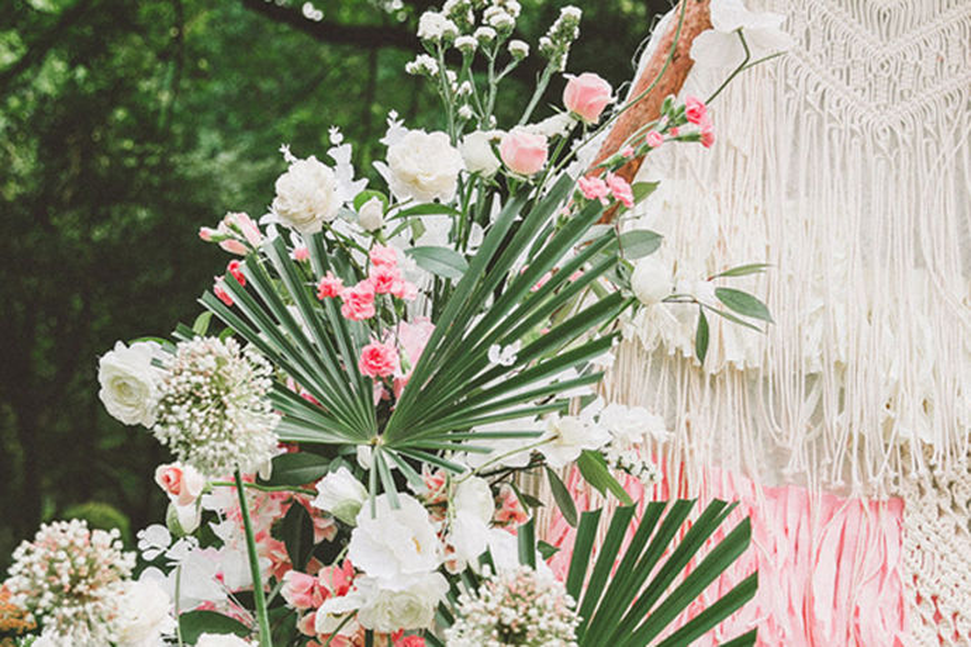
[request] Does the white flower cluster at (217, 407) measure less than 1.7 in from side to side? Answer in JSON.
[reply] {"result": false}
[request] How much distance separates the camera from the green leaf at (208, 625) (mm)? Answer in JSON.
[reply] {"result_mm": 1395}
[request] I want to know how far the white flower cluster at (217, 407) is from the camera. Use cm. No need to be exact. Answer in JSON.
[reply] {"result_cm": 115}
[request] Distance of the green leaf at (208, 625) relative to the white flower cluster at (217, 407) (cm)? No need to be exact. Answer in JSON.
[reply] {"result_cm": 32}
